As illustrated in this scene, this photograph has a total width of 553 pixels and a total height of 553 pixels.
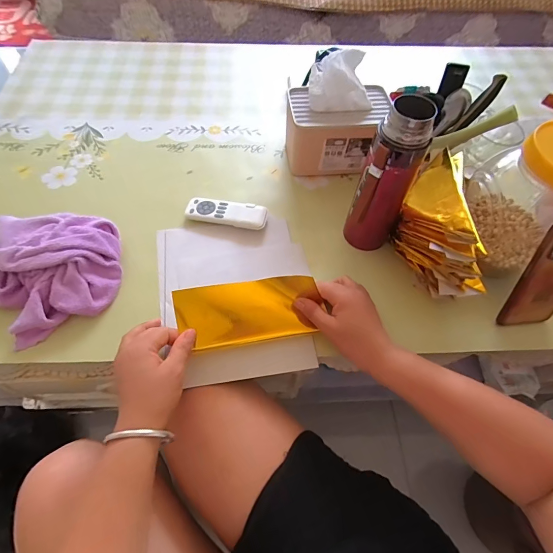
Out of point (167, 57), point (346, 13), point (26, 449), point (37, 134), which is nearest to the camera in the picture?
point (37, 134)

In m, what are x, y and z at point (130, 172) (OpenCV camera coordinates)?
(-0.252, -0.180, 0.600)

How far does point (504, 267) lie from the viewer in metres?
0.479

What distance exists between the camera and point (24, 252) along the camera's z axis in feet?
1.484

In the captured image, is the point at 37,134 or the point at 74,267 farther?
the point at 37,134

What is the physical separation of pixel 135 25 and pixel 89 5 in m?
0.144

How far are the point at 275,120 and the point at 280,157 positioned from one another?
103 millimetres

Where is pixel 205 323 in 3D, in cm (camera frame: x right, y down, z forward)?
(-8.9, 5.8, 43.4)

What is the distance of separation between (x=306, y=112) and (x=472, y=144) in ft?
0.910

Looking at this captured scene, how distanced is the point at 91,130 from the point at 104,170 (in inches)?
4.64

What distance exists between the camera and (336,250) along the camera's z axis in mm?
530

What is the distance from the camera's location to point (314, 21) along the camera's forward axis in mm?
1140

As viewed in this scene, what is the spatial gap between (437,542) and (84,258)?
55.6cm

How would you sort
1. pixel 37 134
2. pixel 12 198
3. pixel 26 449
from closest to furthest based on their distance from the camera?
pixel 12 198 < pixel 37 134 < pixel 26 449

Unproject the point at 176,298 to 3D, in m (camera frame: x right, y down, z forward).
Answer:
(-0.121, 0.027, 0.418)

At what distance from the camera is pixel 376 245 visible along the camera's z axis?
515 millimetres

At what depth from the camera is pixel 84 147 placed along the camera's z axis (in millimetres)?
632

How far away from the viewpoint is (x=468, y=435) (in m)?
0.345

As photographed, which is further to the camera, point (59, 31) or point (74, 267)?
point (59, 31)

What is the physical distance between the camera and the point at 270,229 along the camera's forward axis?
1.786ft

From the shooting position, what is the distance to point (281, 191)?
58.9 centimetres

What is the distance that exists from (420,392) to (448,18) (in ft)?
4.304

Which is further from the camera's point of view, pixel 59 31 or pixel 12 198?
pixel 59 31
